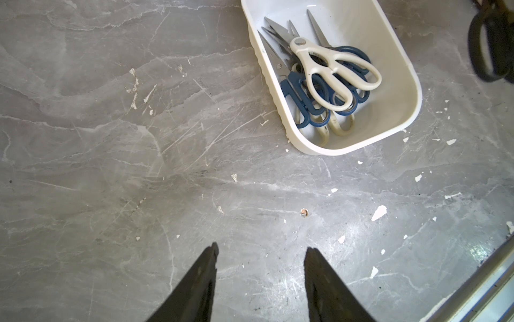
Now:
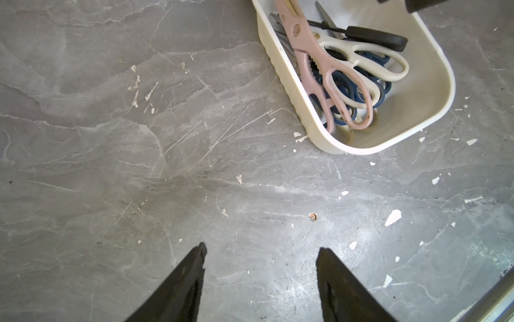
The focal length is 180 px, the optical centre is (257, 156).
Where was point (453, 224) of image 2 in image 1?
[434, 218]
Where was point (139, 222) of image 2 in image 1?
[138, 219]
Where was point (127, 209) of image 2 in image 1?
[126, 206]
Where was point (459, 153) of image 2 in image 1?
[439, 152]
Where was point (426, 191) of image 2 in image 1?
[410, 188]
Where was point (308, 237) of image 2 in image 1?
[300, 232]
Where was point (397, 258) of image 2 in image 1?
[382, 251]
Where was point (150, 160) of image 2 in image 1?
[149, 160]
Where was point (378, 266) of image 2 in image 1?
[365, 258]
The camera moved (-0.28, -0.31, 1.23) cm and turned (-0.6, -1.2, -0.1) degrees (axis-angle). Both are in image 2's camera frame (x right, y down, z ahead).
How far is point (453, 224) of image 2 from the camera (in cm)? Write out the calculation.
Same point in image 1: (434, 218)
Lens distortion: small
With the camera's turn undone = (434, 218) rotated by (0.6, 1.2, 0.1) degrees = (441, 218)
Disparity in x = 441 - 453 = -12 px
Pixels from centre = 441 - 257 = 184 px
Depth = (focal length * move right - pixels from centre * move ahead) / disparity = (180 * (-0.28) - 184 * 1.23) / (-12) = (-50.4 - 226.32) / (-12) = -276.72 / (-12) = 23.1 cm
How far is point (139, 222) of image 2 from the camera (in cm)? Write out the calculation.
Same point in image 1: (138, 219)
Lens distortion: small
With the camera's turn undone = (138, 219) rotated by (0.6, 1.2, 0.1) degrees = (144, 216)
Disparity in y = 216 - 222 = -6 px, too small to triangulate
Depth ~ 22.0 cm
